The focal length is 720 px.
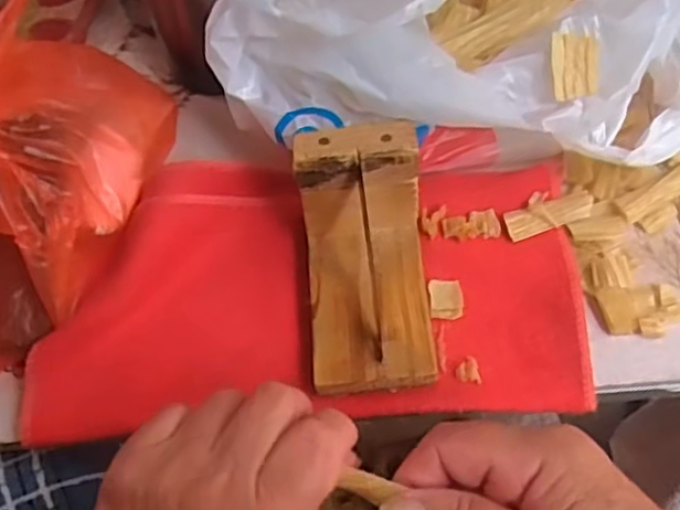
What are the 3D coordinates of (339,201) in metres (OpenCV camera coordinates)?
(0.000, -0.027, 0.364)

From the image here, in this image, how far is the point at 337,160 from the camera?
340 mm

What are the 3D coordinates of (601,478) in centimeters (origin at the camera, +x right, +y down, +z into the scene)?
(8.4, 7.2, 22.7)

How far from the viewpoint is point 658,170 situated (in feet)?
1.348

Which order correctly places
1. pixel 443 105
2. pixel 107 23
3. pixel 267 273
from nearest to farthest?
pixel 443 105
pixel 267 273
pixel 107 23

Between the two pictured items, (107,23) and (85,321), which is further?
(107,23)

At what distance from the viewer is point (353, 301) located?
14.40 inches

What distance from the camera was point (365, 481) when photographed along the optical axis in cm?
25.9

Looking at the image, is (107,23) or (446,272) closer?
(446,272)

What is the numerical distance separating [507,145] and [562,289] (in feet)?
0.331

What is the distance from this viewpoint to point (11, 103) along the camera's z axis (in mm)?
394

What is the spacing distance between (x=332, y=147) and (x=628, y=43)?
0.506 feet

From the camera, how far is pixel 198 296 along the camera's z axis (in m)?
0.387

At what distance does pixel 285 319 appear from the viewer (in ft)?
1.255

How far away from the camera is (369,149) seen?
0.340 m

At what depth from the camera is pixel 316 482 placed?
0.836ft

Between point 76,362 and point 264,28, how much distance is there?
0.197 m

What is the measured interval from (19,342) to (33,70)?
157mm

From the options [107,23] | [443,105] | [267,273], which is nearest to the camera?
[443,105]

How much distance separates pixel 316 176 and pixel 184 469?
14.9 cm

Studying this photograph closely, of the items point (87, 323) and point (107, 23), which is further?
point (107, 23)

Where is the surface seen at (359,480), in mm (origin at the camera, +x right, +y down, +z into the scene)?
(7, 82, 261)

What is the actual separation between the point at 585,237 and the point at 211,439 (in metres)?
0.234
